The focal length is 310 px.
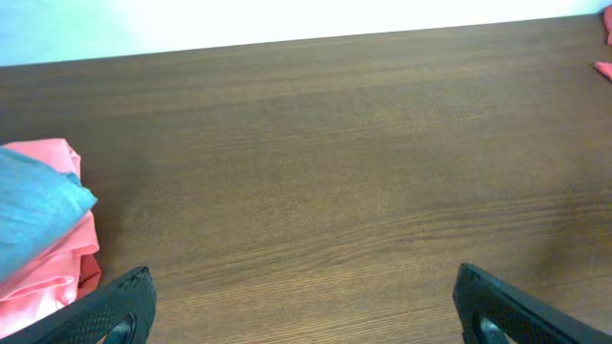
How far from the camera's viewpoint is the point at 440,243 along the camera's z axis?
14.30 inches

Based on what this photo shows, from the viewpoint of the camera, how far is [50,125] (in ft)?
1.457

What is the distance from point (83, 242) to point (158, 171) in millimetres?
121

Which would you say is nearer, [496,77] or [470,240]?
[470,240]

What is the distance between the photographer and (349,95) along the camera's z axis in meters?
0.498

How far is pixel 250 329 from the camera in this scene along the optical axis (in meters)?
0.307

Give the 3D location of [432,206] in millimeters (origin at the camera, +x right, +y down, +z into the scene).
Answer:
(158, 43, 390)

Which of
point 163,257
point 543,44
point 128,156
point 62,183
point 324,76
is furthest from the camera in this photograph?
point 543,44

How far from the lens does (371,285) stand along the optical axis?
33.4 centimetres

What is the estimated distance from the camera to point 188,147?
0.429 m

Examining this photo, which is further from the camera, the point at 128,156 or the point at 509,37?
the point at 509,37

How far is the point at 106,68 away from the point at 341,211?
0.460 meters

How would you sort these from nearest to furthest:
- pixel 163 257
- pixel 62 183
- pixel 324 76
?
pixel 62 183
pixel 163 257
pixel 324 76

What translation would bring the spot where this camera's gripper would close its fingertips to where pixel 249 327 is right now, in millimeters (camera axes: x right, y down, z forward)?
(-57, 120, 212)

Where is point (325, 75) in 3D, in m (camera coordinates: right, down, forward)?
(0.030, -0.163, 0.521)

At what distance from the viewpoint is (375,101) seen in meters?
0.492

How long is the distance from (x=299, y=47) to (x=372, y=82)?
0.499 feet

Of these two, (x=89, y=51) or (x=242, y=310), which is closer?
(x=242, y=310)

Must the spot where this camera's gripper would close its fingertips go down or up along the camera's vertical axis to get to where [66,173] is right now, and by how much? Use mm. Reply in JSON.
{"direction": "up", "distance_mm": 33}

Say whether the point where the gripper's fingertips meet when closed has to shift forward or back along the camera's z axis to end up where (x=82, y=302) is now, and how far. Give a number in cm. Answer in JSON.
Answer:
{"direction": "back", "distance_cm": 2.6}

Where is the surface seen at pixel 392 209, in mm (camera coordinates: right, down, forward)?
(106, 46, 386)

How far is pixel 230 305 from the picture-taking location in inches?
12.54

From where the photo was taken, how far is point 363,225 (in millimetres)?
373

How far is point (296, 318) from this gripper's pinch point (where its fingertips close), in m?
0.246

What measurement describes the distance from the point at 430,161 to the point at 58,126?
0.532 meters

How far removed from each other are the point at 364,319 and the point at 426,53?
474 millimetres

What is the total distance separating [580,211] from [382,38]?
1.364ft
